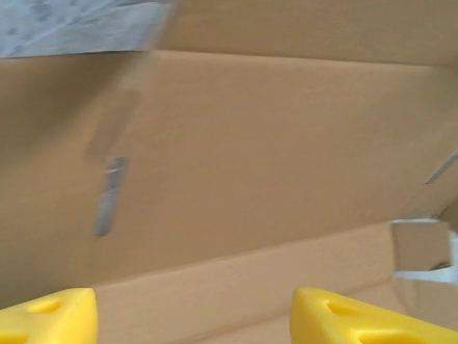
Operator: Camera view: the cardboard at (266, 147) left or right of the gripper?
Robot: right
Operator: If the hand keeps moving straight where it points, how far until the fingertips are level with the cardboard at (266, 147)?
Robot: 123 millimetres
